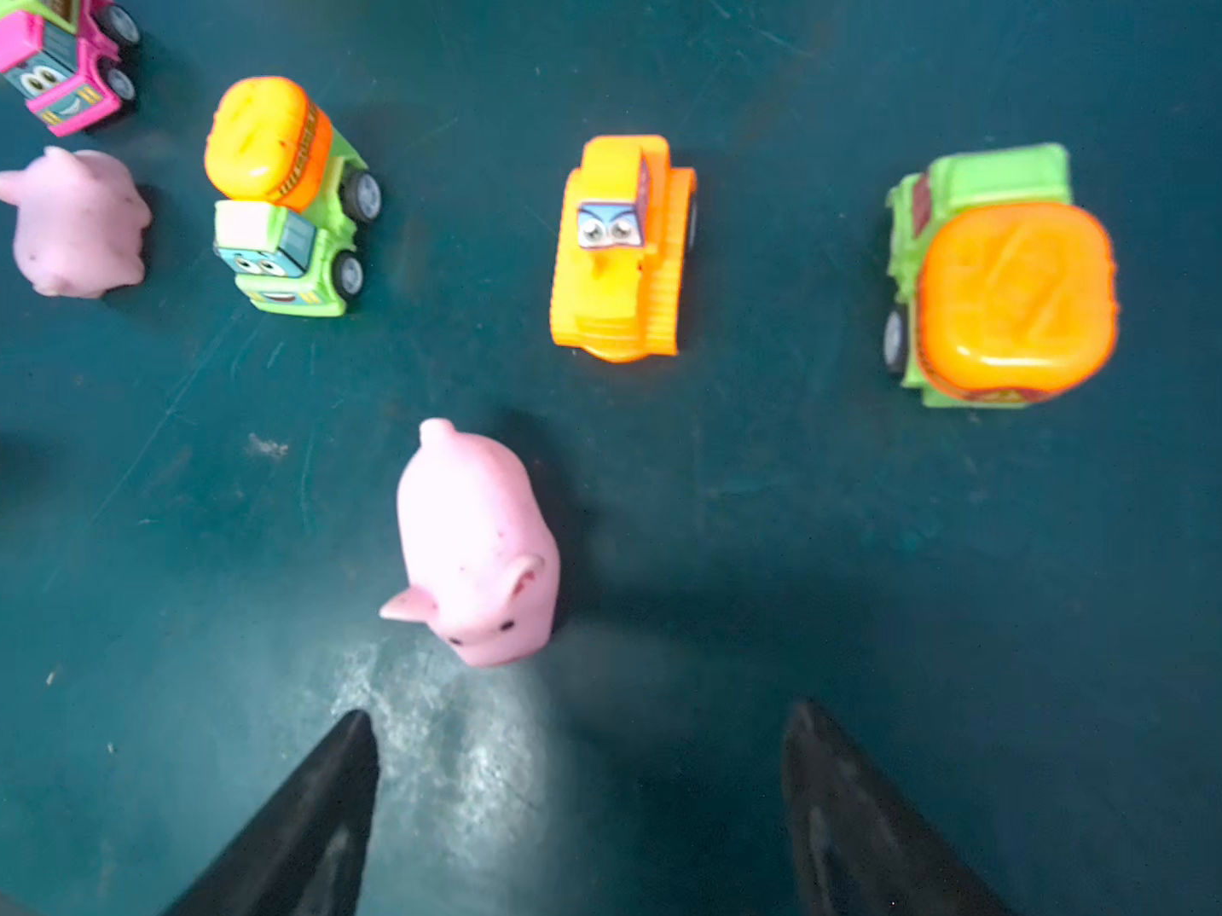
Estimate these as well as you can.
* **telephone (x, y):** no telephone in view
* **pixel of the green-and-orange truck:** x=1001, y=285
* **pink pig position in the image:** x=478, y=549
